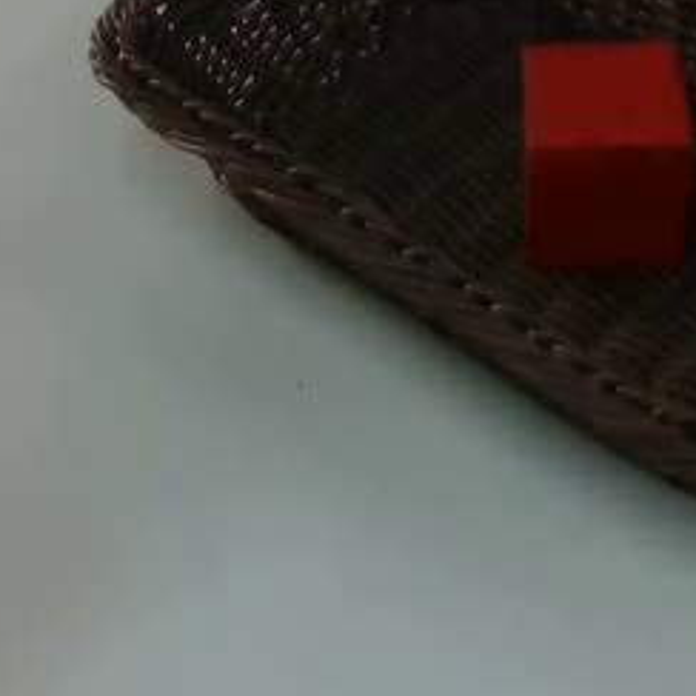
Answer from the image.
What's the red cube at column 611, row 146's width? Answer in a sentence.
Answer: Side to side, the width of the red cube at column 611, row 146 is about 1.9 inches.
